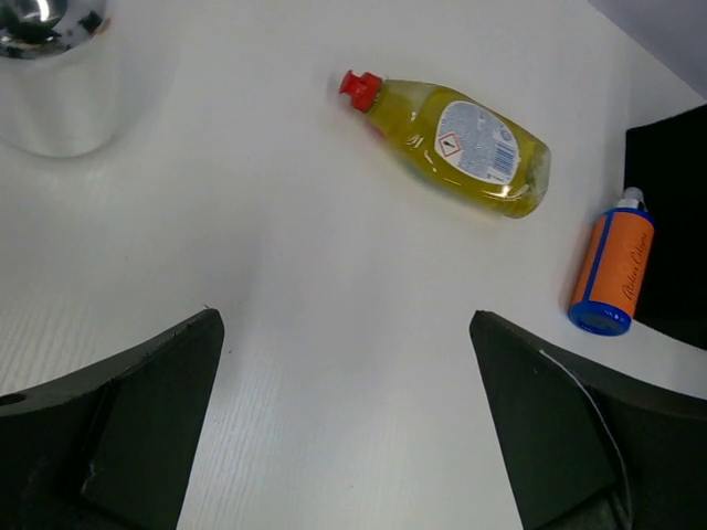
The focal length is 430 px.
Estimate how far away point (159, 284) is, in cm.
28.3
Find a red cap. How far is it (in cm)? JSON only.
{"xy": [365, 87], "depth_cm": 33.8}
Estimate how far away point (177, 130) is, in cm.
30.3
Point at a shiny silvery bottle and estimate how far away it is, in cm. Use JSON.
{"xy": [57, 46], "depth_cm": 18.1}
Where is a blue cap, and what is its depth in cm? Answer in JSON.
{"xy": [598, 317], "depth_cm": 42.7}
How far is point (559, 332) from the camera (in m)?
0.447
